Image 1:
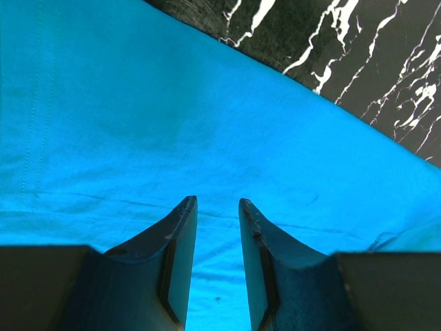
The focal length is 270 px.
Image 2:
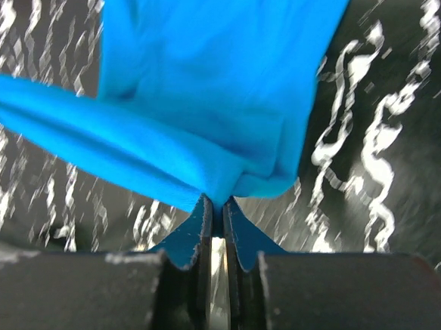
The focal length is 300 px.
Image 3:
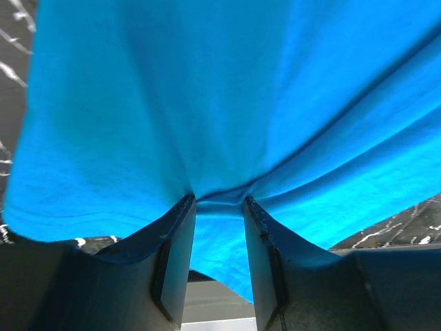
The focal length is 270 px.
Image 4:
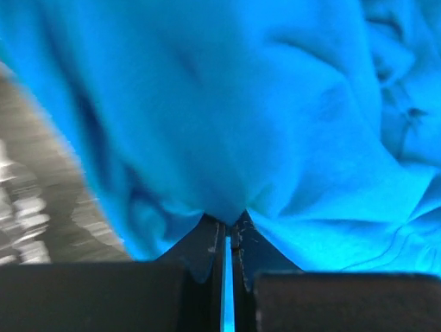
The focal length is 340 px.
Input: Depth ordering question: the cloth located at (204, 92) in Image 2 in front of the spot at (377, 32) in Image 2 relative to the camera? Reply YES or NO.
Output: NO.
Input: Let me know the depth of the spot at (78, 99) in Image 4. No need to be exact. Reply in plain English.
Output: Roughly 12cm from the viewpoint.
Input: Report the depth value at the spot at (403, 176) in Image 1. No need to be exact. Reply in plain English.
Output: Around 29cm.
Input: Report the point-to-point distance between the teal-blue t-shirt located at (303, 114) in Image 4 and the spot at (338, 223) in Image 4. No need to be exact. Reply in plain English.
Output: About 5cm apart.
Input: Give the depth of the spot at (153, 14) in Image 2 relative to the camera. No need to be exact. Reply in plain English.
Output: 30cm, roughly.
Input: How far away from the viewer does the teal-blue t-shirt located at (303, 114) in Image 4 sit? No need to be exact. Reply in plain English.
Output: 13cm, roughly.
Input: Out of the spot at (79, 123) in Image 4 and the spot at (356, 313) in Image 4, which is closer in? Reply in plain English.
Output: The spot at (356, 313) in Image 4 is closer to the camera.
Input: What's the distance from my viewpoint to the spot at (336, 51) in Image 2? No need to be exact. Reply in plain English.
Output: I'd estimate 25cm.
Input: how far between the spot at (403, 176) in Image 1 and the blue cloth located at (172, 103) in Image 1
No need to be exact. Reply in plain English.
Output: I'd say 27cm.
